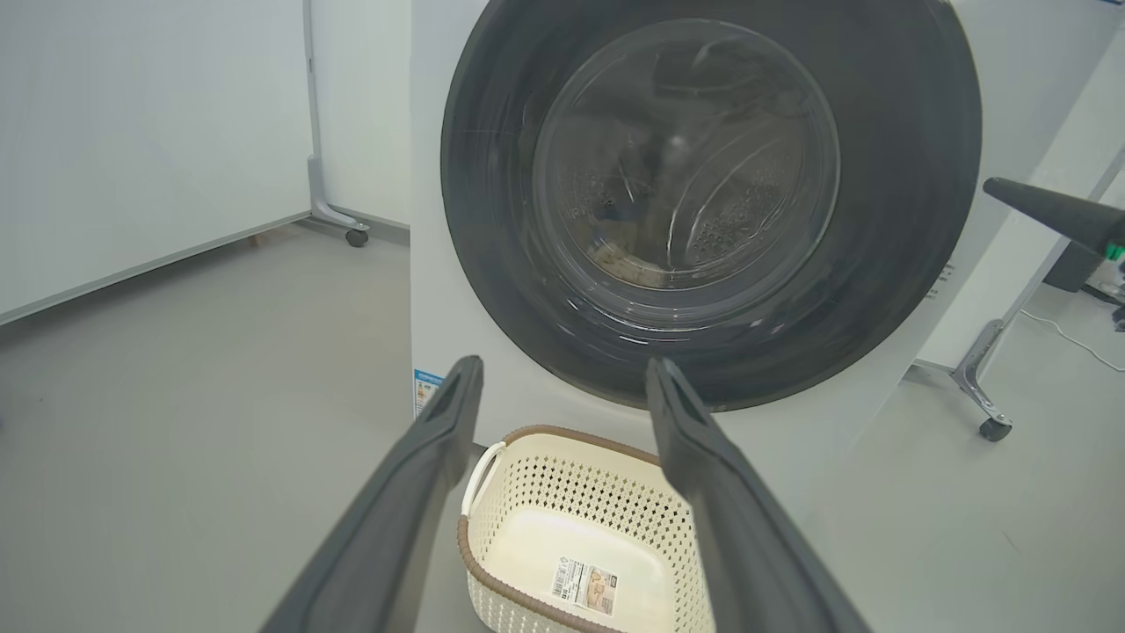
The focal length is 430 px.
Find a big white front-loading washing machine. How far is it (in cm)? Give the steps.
Pixel: (700, 163)
Endpoints: (411, 258), (977, 258)
Span in pixels = 977 - 411 = 566 px
Actual span ~ 59.3 cm
Depth = focal length * actual span / span in pixels = 430 * 59.3 / 566 = 45.1 cm
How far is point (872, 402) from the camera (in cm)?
46.5
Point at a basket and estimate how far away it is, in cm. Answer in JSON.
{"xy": [576, 528], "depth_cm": 59.8}
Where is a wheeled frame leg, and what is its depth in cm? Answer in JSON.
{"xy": [994, 432], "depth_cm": 93.9}
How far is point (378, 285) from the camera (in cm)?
114.9
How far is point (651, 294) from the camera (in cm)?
51.2
